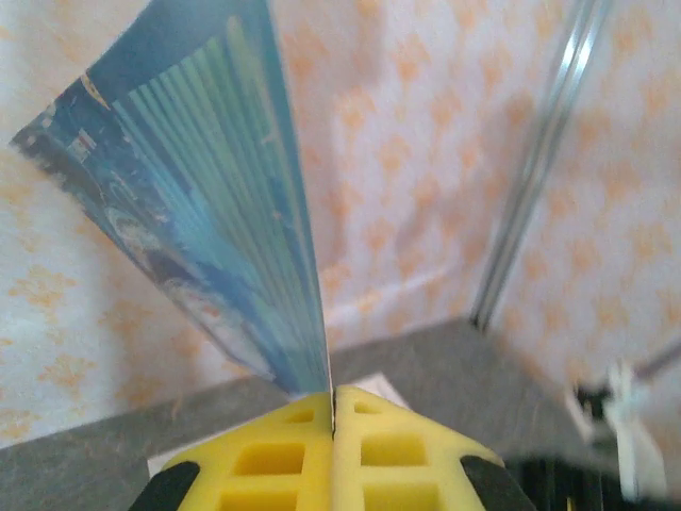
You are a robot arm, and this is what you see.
Operator: Quick one: depth of the surface at [40, 479]? Answer in inches.
Robot: around 19.2 inches
Operator: Quick one: depth of the surface at [529, 392]? Answer in inches.
Robot: around 27.3 inches
Operator: Quick one: depth of the surface at [103, 381]? Answer in inches.
Robot: around 21.2 inches
